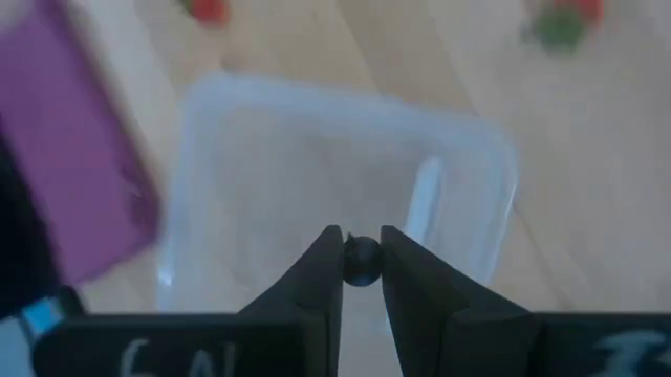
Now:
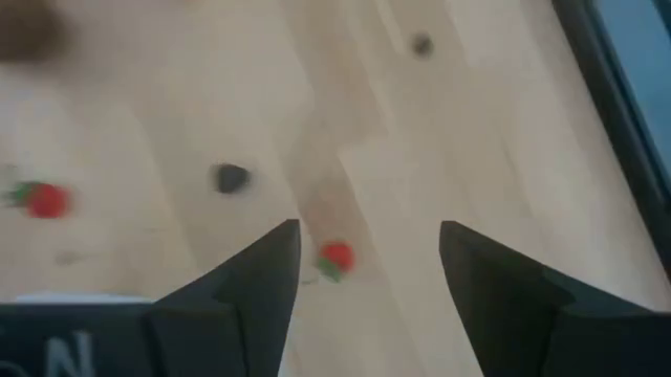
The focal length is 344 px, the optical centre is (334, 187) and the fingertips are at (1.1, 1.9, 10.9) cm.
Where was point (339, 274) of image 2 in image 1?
[584, 29]
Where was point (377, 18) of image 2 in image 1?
out of view
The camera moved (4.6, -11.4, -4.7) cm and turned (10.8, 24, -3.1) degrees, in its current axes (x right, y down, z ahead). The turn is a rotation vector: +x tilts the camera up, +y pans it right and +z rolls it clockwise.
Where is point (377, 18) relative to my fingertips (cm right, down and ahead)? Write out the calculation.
In image 1: out of view, so can't triangulate
Depth ≈ 29.5 cm
Right of the camera ≈ 3.8 cm
Down from the camera ≈ -14.7 cm
From the fingertips = (right, down, depth) - fingertips = (3.8, -14.7, 29.5) - (1.1, 1.9, 10.9) = (2.7, -16.6, 18.6) cm
Between the fingers? no
